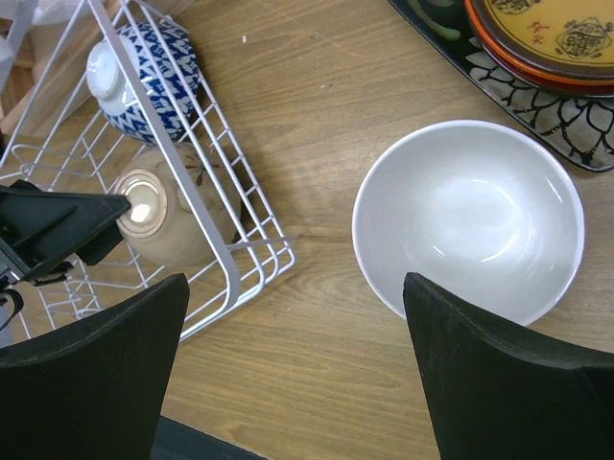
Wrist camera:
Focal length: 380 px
Which has the lower depth value, the surface at (x=551, y=435) or the surface at (x=254, y=58)? Answer: surface at (x=551, y=435)
Which has the lower depth value, the surface at (x=435, y=190) or the surface at (x=326, y=364)? Answer: surface at (x=435, y=190)
Which has the lower depth value, the surface at (x=120, y=314) or the surface at (x=139, y=52)? Answer: surface at (x=120, y=314)
Tell me the distance from the viewpoint to the surface at (x=149, y=73). Measure in centimetres. Number only. Answer: 32.0
Checking: how far is the surface at (x=120, y=314) from the surface at (x=551, y=435) (centimetres)? Number only. Answer: 10.0
